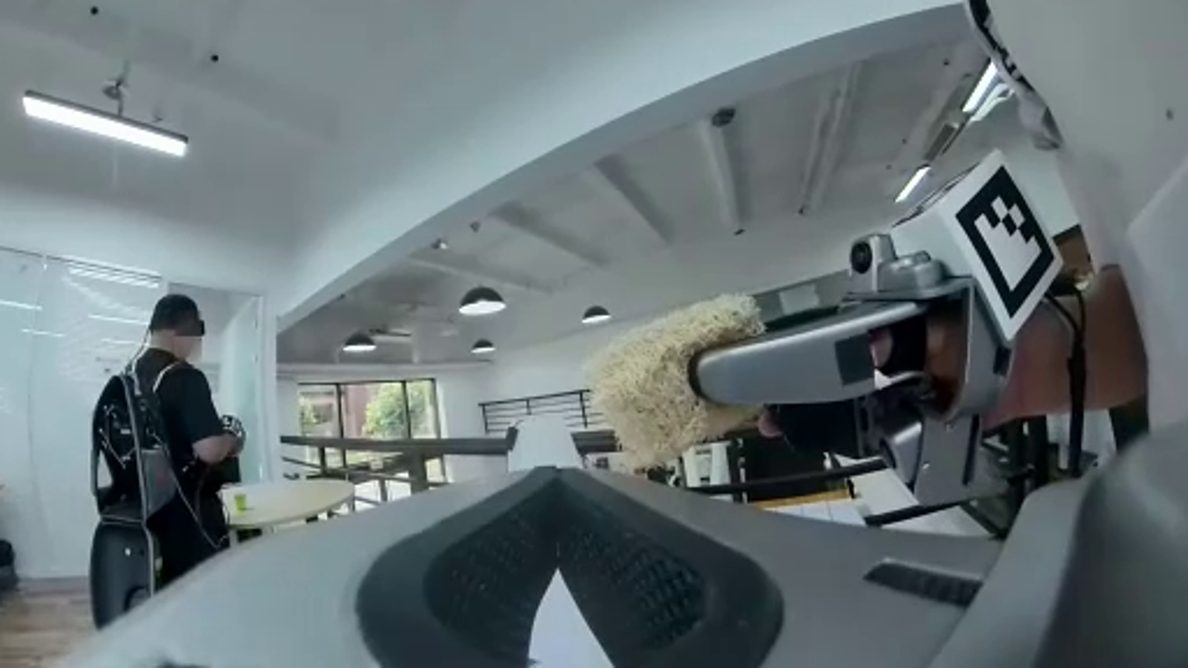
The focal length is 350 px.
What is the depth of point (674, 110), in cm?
128.6
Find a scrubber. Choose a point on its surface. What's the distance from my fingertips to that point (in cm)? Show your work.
Where the fingertips would meet: at (581, 462), depth ≈ 11.0 cm
Scrubber: at (674, 383), depth ≈ 16.5 cm
Forward = object depth − fingertip depth = 16.5 − 11.0 = 5.5 cm
Right of the fingertips ≈ 4.9 cm
Down from the fingertips ≈ -1.3 cm
Straight-line distance = √(forward² + right² + down²) = √(5.5² + 4.9² + (-1.3)²) = 7.5 cm
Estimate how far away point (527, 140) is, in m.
1.538
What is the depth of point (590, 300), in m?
7.628
